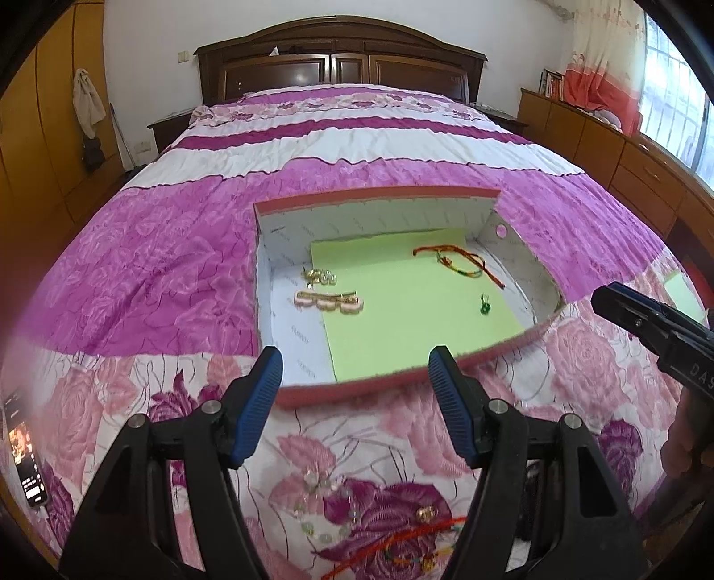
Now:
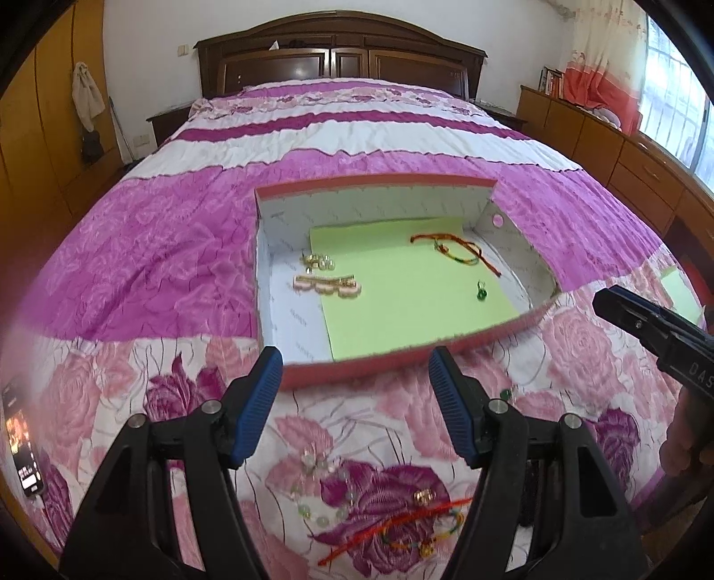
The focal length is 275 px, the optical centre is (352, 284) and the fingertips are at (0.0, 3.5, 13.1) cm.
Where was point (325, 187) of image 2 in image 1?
[326, 201]
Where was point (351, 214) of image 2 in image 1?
[353, 227]
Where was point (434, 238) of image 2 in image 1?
[437, 250]
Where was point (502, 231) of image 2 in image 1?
[505, 242]
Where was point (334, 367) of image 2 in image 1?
[336, 388]
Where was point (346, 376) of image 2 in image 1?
[348, 394]
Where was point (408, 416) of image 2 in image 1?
[411, 434]
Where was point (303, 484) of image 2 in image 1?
[306, 502]
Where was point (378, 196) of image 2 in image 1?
[379, 208]
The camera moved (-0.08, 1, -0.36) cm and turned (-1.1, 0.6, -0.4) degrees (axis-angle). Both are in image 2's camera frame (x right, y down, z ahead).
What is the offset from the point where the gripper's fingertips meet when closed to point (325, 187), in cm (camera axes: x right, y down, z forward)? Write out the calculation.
Match in image 1: (326, 201)
Lens distortion: small
With the camera's turn undone = (326, 201) rotated by (1.1, -0.6, 0.4) degrees = (324, 195)
Parallax in y = 195 − 187 = 8 px, too small to triangulate
Estimated depth ≈ 24.9 cm
Right of the camera ≈ -2.6 cm
Down from the camera ≈ -9.3 cm
Offset = (right, down, depth) − fingertips = (-2.6, -9.3, 24.9) − (0.0, 3.5, 13.1) = (-2.6, -12.8, 11.8) cm
Between the fingers? no
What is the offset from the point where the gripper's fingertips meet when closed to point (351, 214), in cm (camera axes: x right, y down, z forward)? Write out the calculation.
Match in image 1: (353, 227)
Lens distortion: small
With the camera's turn undone = (353, 227) rotated by (1.1, -0.6, 0.4) degrees = (351, 221)
Parallax in y = 221 − 214 = 7 px, too small to triangulate
Estimated depth ≈ 28.5 cm
Right of the camera = (x − centre x) × depth / focal length = (351 − 352) × 28.5 / 275 = -0.1 cm
Down from the camera = (y − centre y) × depth / focal length = (214 − 284) × 28.5 / 275 = -7.3 cm
Offset = (right, down, depth) − fingertips = (-0.1, -7.3, 28.5) − (0.0, 3.5, 13.1) = (-0.1, -10.8, 15.4) cm
Between the fingers? no
